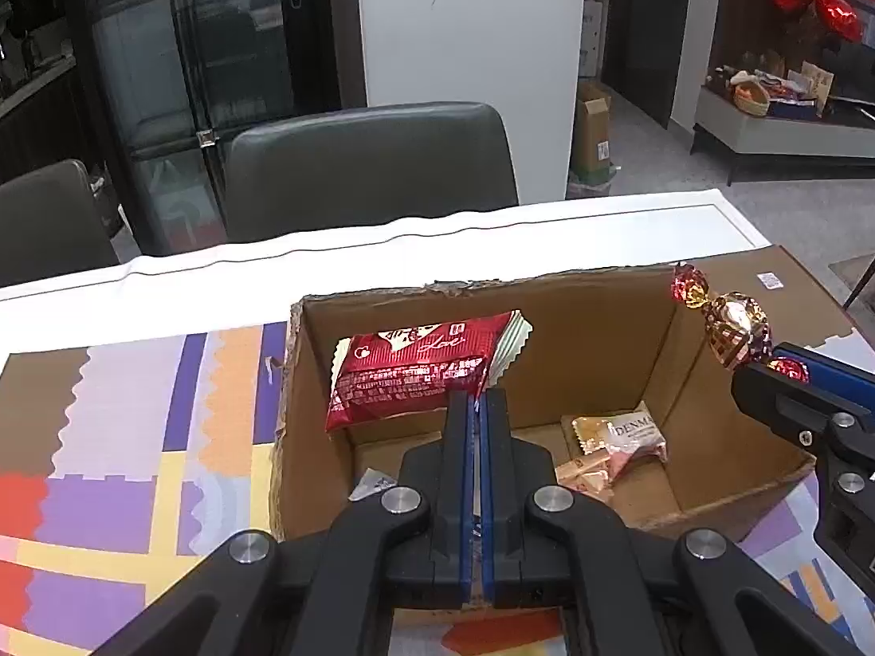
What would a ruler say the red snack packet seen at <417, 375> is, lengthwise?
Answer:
5.6 cm
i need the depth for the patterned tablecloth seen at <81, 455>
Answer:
31.5 cm
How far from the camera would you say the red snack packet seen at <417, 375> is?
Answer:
13.1 cm
